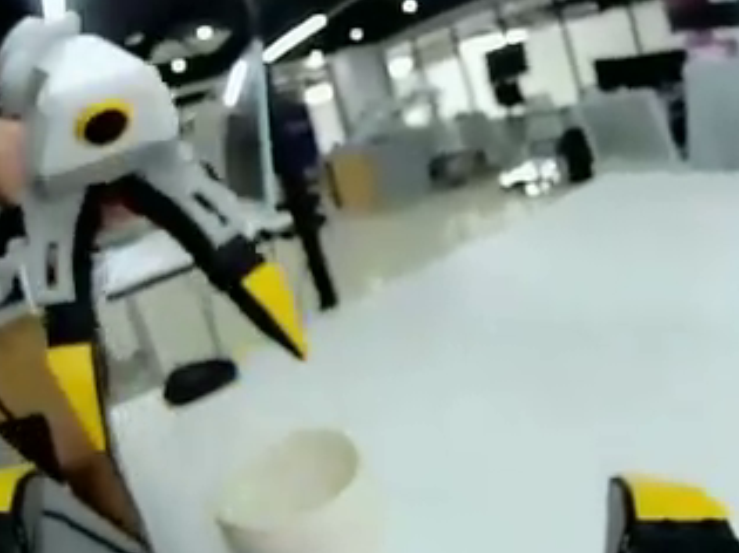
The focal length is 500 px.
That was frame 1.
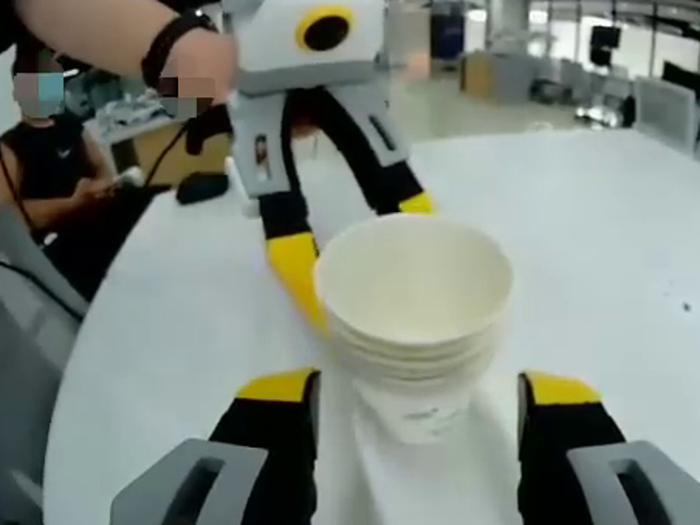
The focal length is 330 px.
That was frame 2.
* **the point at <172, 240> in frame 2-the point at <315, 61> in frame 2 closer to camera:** The point at <315, 61> in frame 2.
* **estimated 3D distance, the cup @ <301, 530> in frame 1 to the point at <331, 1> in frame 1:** 5.79m.
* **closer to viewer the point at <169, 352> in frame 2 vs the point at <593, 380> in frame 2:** The point at <593, 380> in frame 2.
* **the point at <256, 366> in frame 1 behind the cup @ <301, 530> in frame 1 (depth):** 0.42m.
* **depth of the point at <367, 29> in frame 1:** 5.27m.
